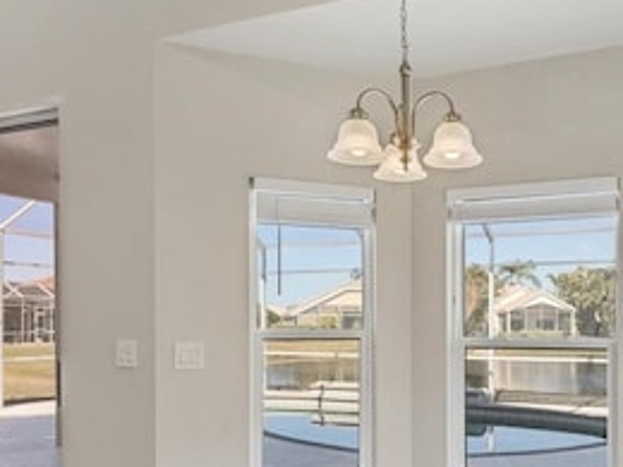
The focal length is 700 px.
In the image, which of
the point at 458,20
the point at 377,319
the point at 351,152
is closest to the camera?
the point at 351,152

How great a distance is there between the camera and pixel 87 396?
3690mm

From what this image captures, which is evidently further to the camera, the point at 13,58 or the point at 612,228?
the point at 13,58

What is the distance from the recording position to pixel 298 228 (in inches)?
146

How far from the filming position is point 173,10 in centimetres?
359

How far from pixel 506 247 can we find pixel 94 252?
2.02 meters

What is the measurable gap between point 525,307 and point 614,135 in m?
0.94

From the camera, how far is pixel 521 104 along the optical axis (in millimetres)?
3424

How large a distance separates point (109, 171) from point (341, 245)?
1.14 metres

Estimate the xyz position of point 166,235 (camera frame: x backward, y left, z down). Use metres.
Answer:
(-3.52, 0.63, 0.03)

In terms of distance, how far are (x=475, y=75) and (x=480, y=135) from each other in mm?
306

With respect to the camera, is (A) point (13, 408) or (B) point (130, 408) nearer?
(B) point (130, 408)

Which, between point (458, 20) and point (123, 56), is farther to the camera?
point (123, 56)

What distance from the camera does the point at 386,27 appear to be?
3.22 metres

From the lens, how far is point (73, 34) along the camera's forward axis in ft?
12.9

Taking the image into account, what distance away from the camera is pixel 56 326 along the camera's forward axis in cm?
395

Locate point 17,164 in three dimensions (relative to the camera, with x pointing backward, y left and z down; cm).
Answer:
(-436, 153, -34)

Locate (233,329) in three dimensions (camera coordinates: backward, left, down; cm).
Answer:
(-356, 35, 48)

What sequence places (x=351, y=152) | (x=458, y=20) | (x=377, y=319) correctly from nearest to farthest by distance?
(x=351, y=152)
(x=458, y=20)
(x=377, y=319)

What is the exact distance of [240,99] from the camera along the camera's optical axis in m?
3.66

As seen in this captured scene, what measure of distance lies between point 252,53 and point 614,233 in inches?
77.0

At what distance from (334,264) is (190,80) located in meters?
1.10

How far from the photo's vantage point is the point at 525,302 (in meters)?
3.37
